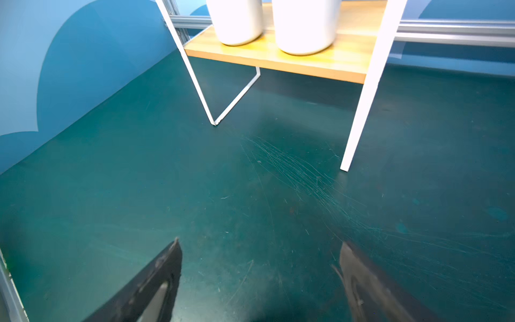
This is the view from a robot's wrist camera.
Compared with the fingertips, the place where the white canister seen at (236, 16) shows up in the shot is higher.
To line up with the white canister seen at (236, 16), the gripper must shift left.
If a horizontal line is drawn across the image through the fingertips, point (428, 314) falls below it.
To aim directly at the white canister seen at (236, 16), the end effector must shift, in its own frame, up.
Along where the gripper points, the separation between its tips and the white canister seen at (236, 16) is 0.231 meters.
